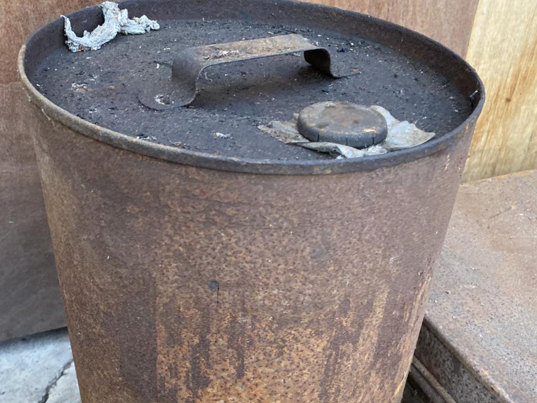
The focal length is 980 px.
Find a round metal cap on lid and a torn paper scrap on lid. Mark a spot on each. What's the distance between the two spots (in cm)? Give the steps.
Round metal cap on lid: pixel (342, 124), depth ≈ 77.6 cm
Torn paper scrap on lid: pixel (107, 28), depth ≈ 90.0 cm
Difference in the image plane ≈ 23.9 cm
Depth difference = 90.0 - 77.6 = 12.4 cm
Distance = √(difference in the image plane² + depth difference²) = √(23.9² + 12.4²) = 26.9 cm
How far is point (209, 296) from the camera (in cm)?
76.5
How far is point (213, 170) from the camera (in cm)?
70.0
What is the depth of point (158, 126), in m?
0.773
